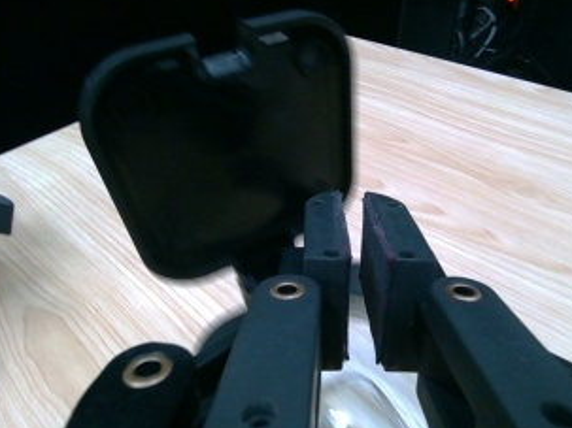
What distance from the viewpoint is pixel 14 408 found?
208mm

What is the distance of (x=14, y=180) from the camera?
0.357 m

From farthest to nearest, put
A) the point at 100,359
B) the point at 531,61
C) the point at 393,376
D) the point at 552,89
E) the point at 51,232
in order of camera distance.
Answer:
the point at 531,61, the point at 552,89, the point at 51,232, the point at 100,359, the point at 393,376

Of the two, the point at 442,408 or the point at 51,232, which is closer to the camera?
the point at 442,408

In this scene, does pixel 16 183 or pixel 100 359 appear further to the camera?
pixel 16 183

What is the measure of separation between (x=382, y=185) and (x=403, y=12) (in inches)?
48.67

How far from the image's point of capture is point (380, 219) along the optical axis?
0.091 metres

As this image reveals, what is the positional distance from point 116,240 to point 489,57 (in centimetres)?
172.0

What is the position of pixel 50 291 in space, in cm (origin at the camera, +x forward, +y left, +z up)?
(26.1, 14.3, -4.7)

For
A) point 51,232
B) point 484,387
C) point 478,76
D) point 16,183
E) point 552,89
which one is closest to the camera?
point 484,387

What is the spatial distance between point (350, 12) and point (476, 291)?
1407 mm

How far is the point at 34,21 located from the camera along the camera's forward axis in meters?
0.686

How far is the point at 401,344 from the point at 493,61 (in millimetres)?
1829

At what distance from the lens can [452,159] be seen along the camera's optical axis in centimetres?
32.0

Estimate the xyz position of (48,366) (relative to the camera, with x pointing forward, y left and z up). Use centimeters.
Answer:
(22.2, 12.3, -7.9)

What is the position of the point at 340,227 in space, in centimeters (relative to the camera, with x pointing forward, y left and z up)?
(9.0, -1.2, -0.3)

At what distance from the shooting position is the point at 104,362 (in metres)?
0.220

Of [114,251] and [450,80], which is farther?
[450,80]

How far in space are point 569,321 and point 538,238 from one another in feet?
0.201

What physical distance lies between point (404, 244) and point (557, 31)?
163.0 centimetres

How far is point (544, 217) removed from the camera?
0.263 meters

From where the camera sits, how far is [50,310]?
25.0 centimetres

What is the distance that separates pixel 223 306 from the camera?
9.39 inches
